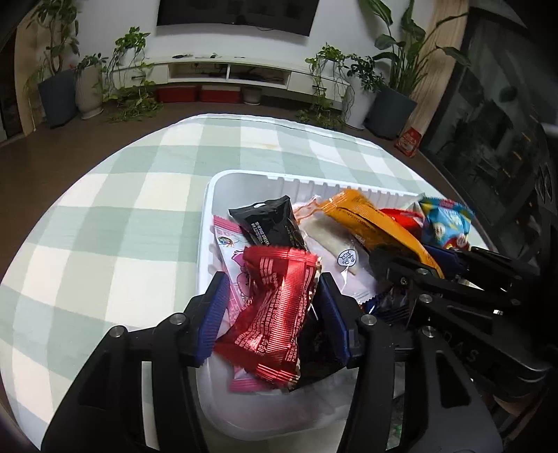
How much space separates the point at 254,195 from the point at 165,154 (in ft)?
0.45

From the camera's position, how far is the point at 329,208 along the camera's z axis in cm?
18.1

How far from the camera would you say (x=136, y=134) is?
3.772 feet

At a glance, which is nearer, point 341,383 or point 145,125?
point 341,383

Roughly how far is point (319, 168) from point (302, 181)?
80 mm

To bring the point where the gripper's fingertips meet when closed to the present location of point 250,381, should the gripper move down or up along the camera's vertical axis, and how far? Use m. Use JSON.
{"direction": "down", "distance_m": 0.052}

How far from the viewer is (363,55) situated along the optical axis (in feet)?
5.15

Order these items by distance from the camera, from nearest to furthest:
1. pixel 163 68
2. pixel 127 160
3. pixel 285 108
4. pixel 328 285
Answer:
pixel 328 285
pixel 127 160
pixel 163 68
pixel 285 108

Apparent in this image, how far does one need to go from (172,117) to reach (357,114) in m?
1.76

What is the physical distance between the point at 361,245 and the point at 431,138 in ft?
10.30

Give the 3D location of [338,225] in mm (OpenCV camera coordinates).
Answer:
(60, 3, 187)

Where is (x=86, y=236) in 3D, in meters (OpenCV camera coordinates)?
(-0.167, 0.012, 0.141)

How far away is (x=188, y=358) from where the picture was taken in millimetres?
60

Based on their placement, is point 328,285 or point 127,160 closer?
point 328,285

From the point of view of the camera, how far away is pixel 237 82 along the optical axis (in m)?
1.52

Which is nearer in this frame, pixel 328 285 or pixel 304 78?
pixel 328 285

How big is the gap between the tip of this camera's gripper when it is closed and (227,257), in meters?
0.03

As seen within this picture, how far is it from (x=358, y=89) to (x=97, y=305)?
232.8 centimetres

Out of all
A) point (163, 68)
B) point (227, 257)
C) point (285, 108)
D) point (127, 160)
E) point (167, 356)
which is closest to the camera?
point (167, 356)

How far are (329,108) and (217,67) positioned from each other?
3.641 feet

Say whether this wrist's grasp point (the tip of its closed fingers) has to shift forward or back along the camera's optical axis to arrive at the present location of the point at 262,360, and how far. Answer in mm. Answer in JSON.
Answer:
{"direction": "back", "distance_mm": 40}

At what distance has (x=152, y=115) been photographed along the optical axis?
134.9 centimetres

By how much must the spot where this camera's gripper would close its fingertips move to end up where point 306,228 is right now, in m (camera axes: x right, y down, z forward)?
(0.031, -0.030, 0.059)

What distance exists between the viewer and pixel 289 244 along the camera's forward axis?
15.7 cm

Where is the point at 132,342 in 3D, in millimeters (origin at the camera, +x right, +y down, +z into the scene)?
(-53, 46, 60)

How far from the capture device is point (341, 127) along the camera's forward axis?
6.012ft

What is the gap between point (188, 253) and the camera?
0.16 metres
